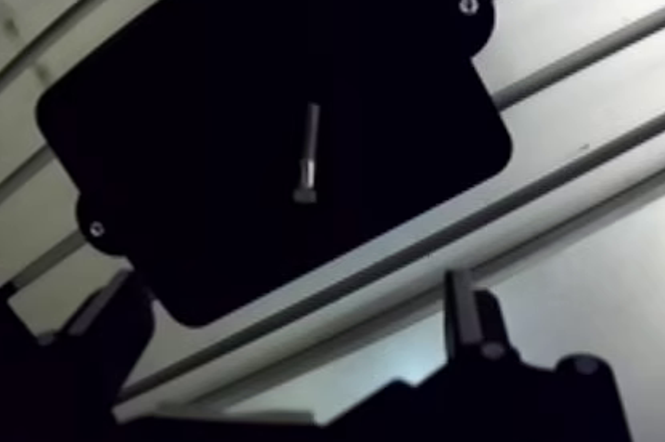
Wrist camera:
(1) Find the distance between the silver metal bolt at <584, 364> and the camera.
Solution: Depth: 118 mm.
